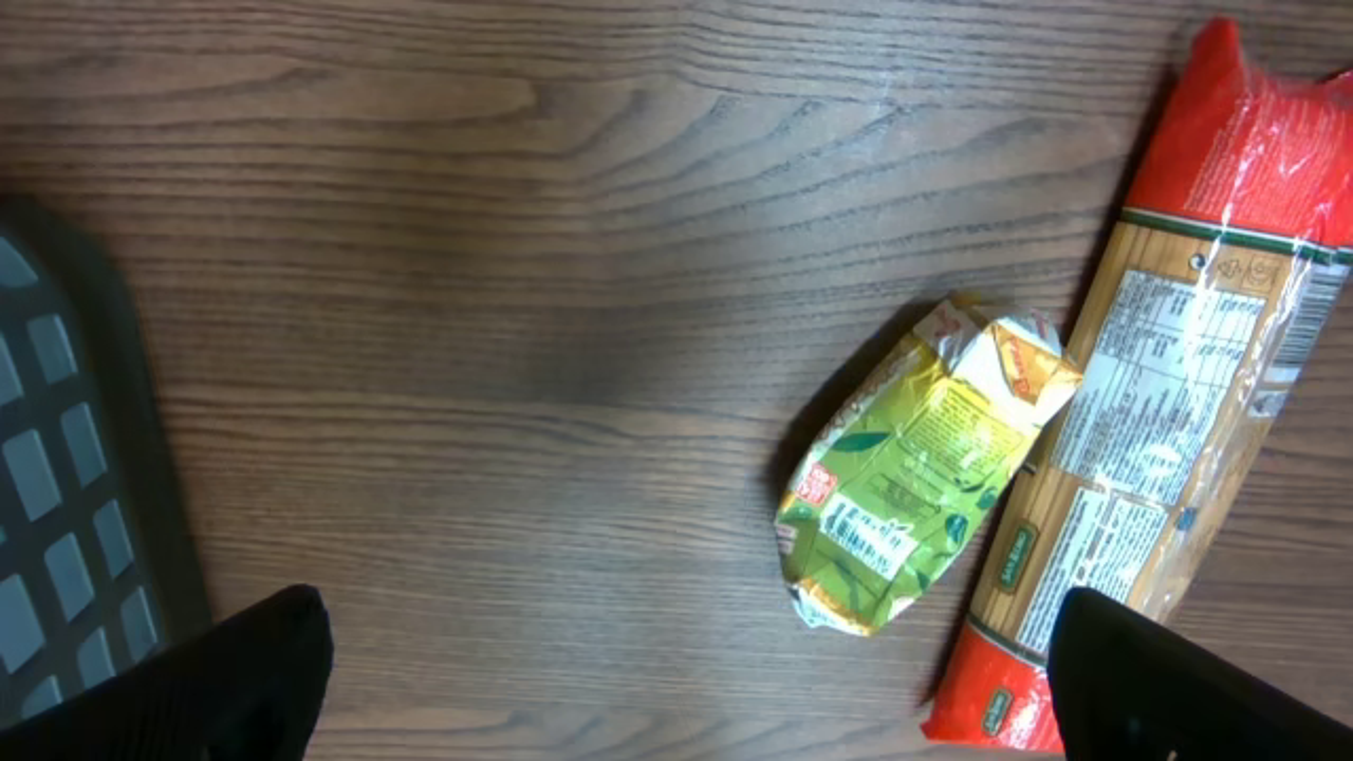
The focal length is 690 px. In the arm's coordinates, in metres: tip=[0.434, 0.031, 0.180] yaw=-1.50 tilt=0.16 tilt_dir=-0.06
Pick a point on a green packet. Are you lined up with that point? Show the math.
Green packet: at (910, 466)
Spot straight below the gripper: (668, 327)
Offset right in the picture ≈ 0.087 m
Offset up in the picture ≈ -0.040 m
Picture right, in the arm's axes = (cos(yaw), sin(yaw)) = (cos(-1.50), sin(-1.50)) = (0.071, -0.997)
Picture up, in the arm's axes = (-sin(yaw), cos(yaw)) = (0.997, 0.071)
Move = offset right · picture right + offset up · picture up = 0.087 · (0.071, -0.997) + (-0.040) · (0.997, 0.071) = (-0.034, -0.090) m
Target = tip + move = (0.434, 0.031) + (-0.034, -0.090) = (0.400, -0.059) m
Length of the move = √((-0.034)² + (-0.090)²) = 0.096 m
Lined up (within 0.02 m)? 0.096 ≥ 0.02, so no
